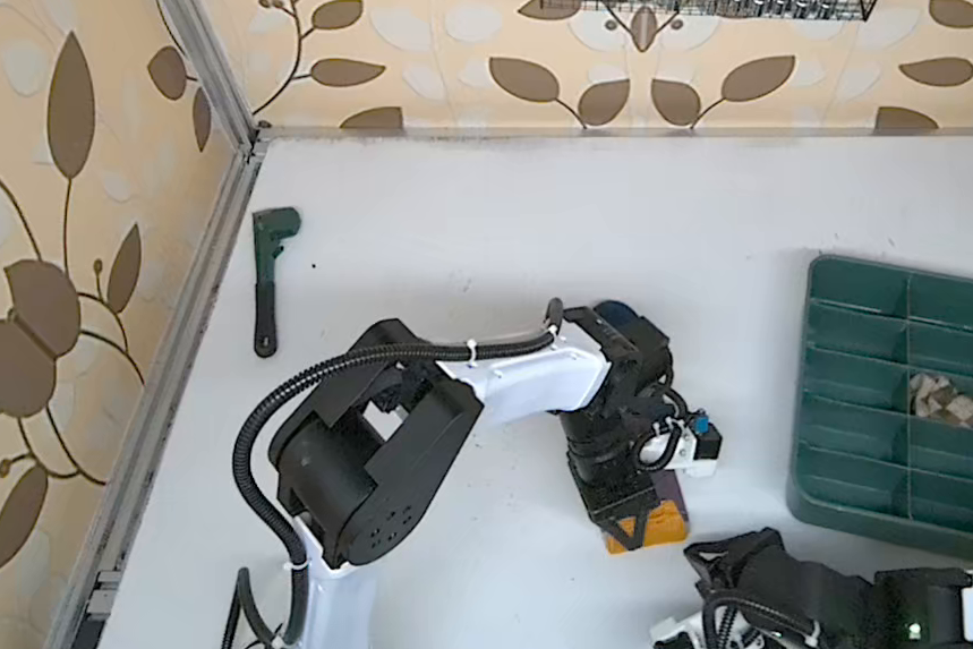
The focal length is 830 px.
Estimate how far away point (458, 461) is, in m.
0.529
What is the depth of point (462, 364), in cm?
55.2
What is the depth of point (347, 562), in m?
0.496
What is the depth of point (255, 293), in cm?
104.0
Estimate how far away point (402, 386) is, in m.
0.552
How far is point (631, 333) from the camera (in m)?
0.790
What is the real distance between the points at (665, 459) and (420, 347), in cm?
32.6
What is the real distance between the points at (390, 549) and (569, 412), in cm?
18.5
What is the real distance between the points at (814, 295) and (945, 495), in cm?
25.0
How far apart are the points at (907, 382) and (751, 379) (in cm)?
16.9
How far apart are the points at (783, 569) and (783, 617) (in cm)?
5.0
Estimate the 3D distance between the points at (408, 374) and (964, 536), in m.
0.544
